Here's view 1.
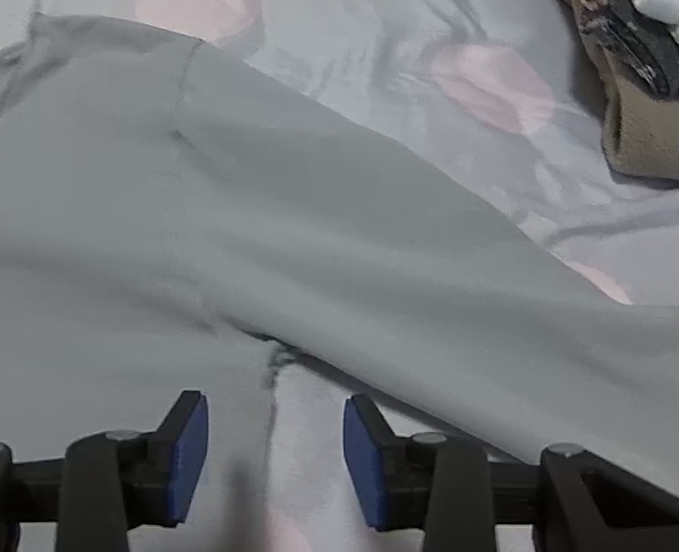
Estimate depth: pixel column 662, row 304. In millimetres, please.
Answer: 287 mm
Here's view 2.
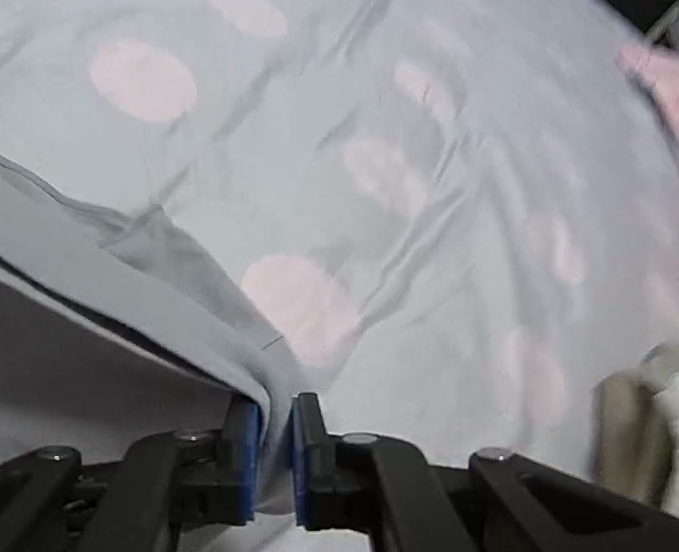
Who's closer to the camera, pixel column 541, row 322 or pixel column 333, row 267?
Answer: pixel column 333, row 267
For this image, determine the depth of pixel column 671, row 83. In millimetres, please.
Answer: 946 mm
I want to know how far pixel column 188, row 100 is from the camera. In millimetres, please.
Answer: 380 mm
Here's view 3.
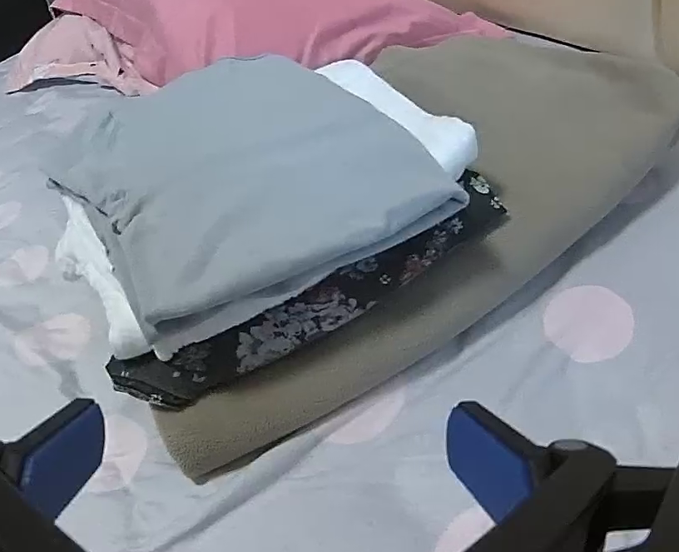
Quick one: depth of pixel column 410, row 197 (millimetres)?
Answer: 372 mm
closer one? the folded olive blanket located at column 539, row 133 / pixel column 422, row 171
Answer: pixel column 422, row 171
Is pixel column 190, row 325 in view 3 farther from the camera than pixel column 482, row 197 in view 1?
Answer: yes
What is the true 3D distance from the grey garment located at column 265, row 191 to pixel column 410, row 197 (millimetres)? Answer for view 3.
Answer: 89 mm
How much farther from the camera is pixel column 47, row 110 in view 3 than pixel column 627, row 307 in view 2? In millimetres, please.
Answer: 437 mm
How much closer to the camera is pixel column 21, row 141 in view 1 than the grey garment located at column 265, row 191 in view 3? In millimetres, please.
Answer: 119 mm
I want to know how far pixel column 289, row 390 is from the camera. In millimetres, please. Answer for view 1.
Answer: 240 mm
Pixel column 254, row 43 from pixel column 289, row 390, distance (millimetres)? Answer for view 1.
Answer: 191 mm
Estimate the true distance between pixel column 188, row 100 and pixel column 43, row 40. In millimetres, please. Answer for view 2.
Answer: 103 mm
